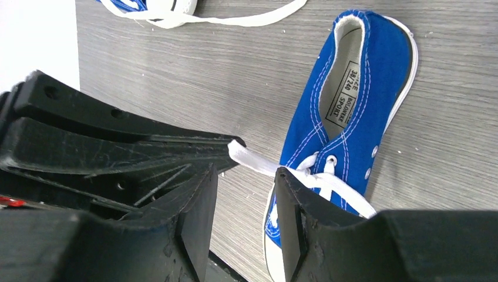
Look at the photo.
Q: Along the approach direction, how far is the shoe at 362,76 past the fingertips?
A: approx. 0.037 m
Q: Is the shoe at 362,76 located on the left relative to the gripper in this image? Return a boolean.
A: false
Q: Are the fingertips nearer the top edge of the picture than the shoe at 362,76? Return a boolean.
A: false
